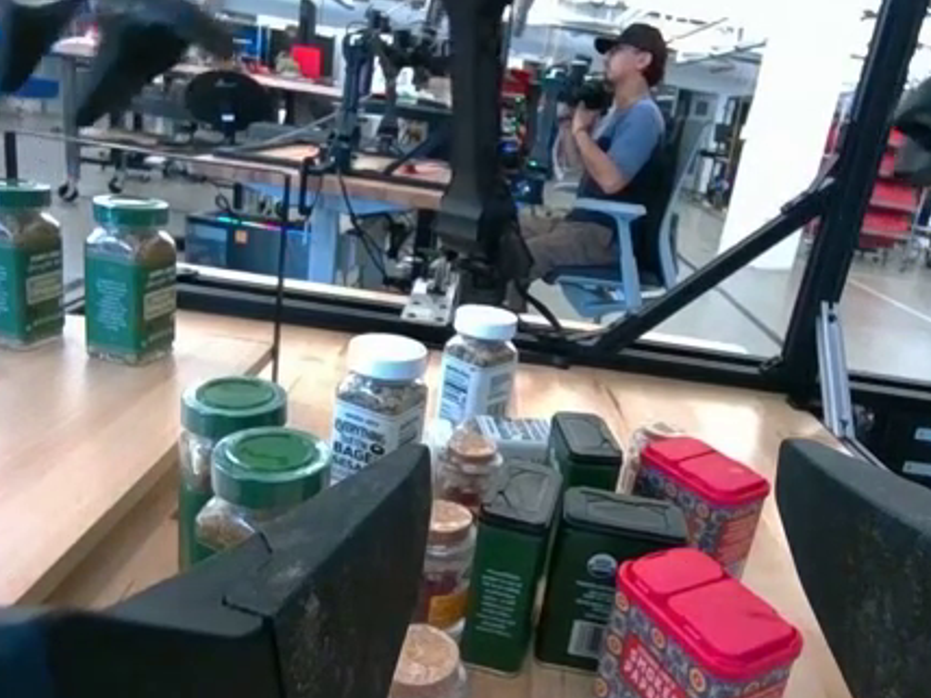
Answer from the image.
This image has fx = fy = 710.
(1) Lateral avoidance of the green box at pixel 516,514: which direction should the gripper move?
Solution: right
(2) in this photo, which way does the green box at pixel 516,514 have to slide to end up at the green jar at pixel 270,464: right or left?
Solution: left
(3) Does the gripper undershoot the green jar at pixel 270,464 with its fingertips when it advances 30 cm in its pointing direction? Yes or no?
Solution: no
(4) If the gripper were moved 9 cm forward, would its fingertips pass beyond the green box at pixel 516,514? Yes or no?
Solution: no
